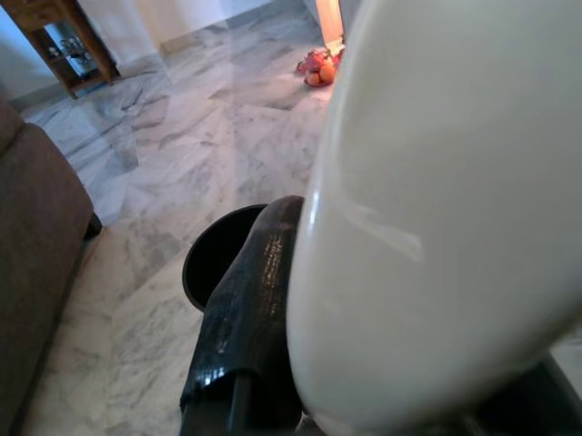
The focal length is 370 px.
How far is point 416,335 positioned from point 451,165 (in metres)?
0.03

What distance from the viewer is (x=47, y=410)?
3.104 feet

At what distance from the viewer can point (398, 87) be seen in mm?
66

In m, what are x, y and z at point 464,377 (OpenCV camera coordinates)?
(0.030, 0.029, 0.064)

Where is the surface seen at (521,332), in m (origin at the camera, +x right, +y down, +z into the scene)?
(0.038, 0.020, 0.062)

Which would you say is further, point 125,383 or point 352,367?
point 125,383

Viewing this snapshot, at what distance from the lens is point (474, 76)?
6.1 centimetres

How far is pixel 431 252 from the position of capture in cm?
6.4

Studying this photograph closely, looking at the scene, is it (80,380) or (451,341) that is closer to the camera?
(451,341)

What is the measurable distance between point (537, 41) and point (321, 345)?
62mm

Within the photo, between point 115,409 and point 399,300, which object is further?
point 115,409

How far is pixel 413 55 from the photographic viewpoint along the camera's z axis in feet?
0.21

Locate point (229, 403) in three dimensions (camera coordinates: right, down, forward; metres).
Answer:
(-0.011, 0.035, 0.069)

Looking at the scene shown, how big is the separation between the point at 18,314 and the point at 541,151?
114.0 cm

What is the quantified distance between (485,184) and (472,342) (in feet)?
0.09

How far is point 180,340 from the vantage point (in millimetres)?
974

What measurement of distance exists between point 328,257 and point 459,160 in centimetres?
2.8

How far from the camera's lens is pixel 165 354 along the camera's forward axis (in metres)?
0.96

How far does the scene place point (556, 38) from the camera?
0.06 metres

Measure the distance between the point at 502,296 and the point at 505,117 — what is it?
0.095 ft

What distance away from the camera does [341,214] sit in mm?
70
